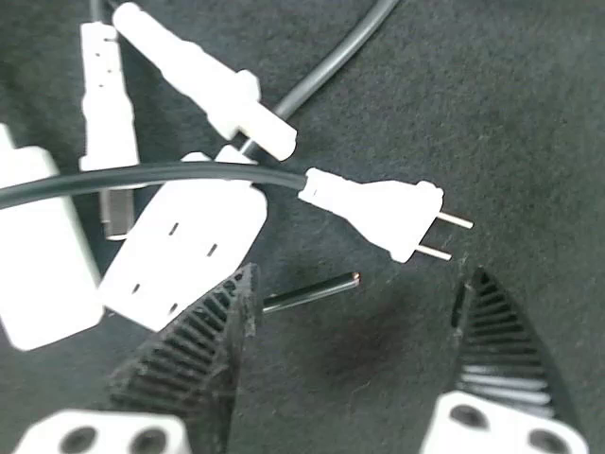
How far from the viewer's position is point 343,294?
0.153 meters

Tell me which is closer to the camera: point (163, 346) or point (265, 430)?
point (163, 346)

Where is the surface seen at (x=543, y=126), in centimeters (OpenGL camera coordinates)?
(7.7, 3.0, -13.5)

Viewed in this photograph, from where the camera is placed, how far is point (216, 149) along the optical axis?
12.9 centimetres

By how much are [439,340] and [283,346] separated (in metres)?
0.060

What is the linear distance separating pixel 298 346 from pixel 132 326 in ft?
0.195

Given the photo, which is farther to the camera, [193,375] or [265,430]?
[265,430]

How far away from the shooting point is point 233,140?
128mm

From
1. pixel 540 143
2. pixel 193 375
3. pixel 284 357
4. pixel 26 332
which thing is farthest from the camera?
pixel 284 357

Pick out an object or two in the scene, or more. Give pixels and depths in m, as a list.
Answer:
- outlet socket (184, 242): 0.121 m

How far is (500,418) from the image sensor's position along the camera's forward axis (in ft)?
0.237

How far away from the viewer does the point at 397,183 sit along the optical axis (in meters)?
0.136

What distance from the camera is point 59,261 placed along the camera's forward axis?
0.376 ft

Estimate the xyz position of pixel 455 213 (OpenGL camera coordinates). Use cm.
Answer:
(5.3, 0.2, -14.4)

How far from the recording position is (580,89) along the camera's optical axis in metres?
0.131

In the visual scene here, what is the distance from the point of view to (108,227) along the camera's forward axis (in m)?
0.122

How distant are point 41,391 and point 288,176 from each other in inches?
4.82

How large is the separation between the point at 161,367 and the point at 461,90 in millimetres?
111
